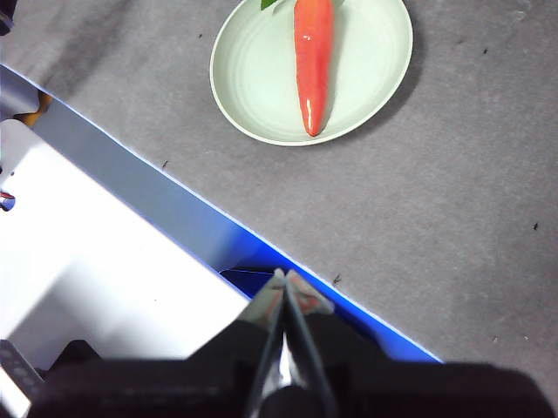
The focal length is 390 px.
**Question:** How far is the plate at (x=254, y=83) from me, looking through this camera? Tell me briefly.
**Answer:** The camera is 413 millimeters from the plate at (x=254, y=83).

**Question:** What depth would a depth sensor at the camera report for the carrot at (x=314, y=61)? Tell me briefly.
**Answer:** Roughly 363 millimeters from the viewpoint.

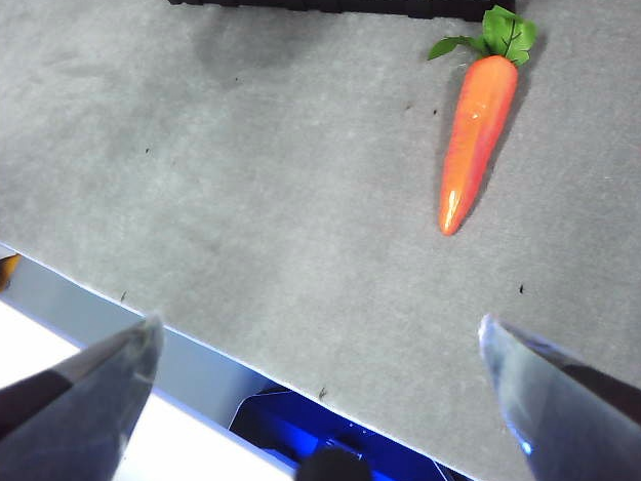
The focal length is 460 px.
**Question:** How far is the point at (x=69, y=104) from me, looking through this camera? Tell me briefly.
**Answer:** The camera is 564 millimeters from the point at (x=69, y=104).

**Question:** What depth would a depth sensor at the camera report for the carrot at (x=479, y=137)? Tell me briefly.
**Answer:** Roughly 342 millimeters from the viewpoint.

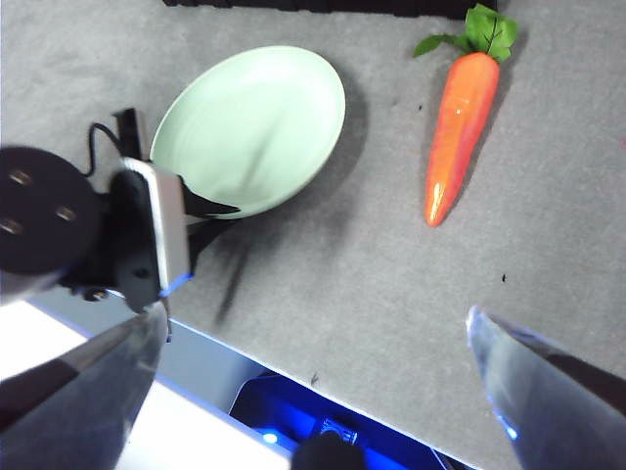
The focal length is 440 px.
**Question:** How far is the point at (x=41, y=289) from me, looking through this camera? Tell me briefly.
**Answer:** The camera is 224 millimeters from the point at (x=41, y=289).

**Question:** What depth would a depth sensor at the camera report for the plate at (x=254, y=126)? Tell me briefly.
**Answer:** Roughly 444 millimeters from the viewpoint.

